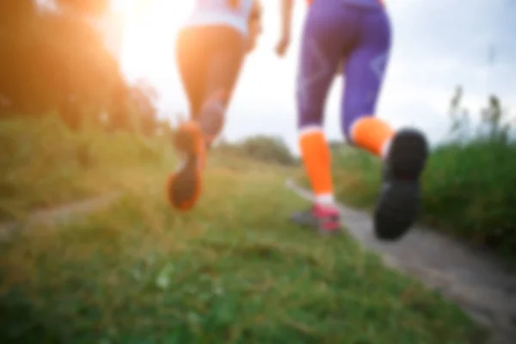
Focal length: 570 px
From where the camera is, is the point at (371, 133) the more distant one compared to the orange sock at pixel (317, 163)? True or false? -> False.
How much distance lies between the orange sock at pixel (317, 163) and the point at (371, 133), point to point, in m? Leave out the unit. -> 0.457
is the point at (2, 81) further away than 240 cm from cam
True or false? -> False.
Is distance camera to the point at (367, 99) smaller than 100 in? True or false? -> True.
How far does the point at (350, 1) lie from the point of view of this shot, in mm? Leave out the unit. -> 1907
